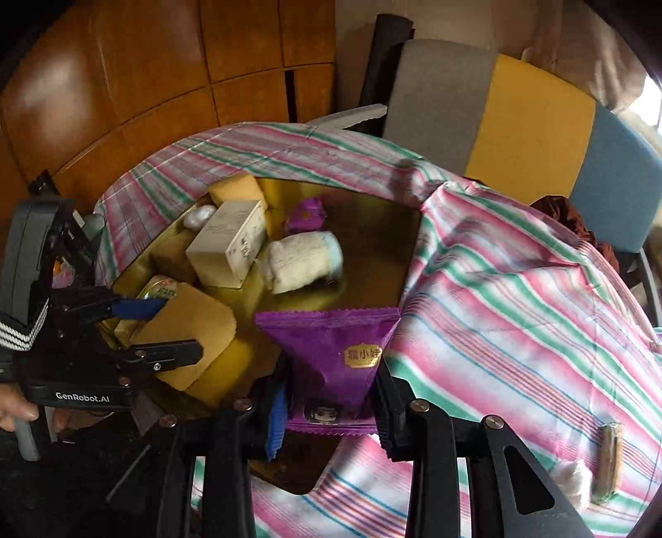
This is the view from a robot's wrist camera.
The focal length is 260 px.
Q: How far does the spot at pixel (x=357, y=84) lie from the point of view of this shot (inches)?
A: Around 40.0 inches.
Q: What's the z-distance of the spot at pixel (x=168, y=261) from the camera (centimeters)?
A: Around 24.3 centimeters.
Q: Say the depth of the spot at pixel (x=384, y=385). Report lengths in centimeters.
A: Around 9.3 centimeters.
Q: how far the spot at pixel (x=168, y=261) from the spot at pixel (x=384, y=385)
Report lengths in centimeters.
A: Around 26.0 centimeters.
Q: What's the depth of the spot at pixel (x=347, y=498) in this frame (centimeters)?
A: Around 14.0 centimeters.
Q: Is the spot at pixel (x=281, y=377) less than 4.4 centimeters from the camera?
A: No.
